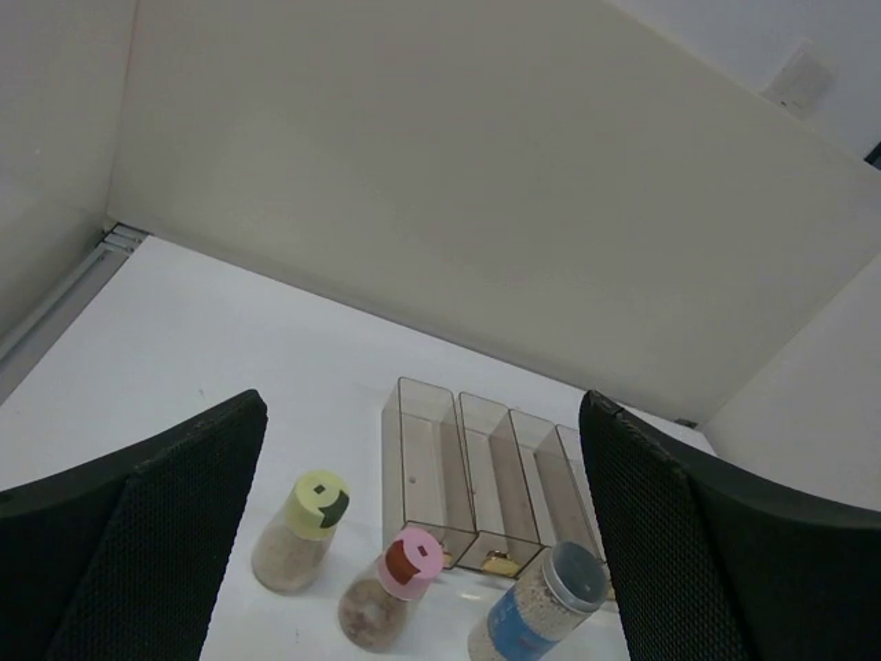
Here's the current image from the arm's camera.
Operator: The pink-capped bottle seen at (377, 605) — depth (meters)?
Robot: ~0.453m
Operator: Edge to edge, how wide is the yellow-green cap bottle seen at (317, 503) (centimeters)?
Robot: ~4.6cm
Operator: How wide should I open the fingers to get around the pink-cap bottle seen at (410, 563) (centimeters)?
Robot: ~4.3cm
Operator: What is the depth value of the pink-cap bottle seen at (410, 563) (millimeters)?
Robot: ~437mm
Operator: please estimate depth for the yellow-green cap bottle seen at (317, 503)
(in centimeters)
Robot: ~43.7cm
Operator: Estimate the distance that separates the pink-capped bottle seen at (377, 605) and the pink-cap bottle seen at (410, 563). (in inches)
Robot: ~2.1in
